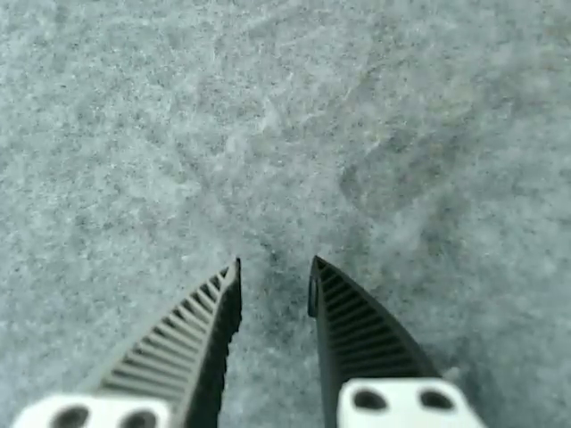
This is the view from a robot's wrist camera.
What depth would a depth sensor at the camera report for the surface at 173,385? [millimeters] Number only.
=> 80
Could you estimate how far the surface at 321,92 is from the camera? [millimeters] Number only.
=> 168
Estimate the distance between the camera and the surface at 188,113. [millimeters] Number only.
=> 169
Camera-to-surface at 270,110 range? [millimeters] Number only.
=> 167
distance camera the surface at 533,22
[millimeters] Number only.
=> 173
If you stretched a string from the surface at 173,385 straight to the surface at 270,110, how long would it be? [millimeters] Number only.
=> 118
